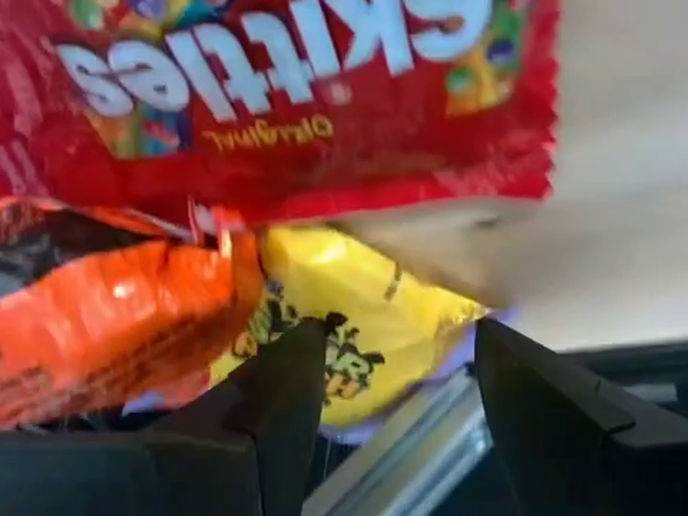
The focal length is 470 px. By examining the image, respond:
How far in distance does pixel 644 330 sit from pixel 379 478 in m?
0.08

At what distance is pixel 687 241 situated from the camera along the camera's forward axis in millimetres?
88

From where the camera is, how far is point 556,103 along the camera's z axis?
0.07 meters

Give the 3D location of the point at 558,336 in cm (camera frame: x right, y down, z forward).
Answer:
(5.5, 2.0, 11.6)

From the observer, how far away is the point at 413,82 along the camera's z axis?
2.62 inches

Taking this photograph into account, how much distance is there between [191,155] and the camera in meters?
0.07

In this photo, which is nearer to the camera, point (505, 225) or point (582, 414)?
point (582, 414)

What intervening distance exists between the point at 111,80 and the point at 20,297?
3.4cm

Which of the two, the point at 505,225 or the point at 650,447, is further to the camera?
the point at 505,225

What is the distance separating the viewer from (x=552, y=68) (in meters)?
0.07

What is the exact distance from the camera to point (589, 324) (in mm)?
111

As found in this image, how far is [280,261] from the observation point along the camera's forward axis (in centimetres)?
9.5

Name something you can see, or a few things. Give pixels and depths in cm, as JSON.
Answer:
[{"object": "yellow packet", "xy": [347, 323], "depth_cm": 10.7}, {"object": "orange packet", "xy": [75, 323], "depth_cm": 7.2}]

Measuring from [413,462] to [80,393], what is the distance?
3.25 inches

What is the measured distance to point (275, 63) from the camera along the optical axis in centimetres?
6.5

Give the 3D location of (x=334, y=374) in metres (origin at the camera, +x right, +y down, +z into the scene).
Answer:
(-0.002, 0.030, 0.119)

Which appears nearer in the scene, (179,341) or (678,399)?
(179,341)

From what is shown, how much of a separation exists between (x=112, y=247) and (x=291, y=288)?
0.04m
